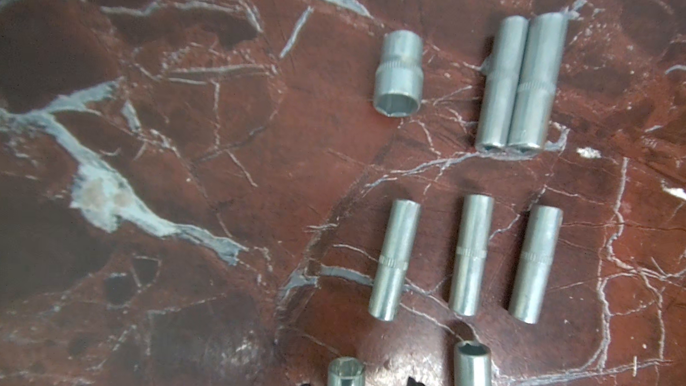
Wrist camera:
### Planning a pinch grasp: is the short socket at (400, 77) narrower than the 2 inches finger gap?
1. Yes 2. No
1

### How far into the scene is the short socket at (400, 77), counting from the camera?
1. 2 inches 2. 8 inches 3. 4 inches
3

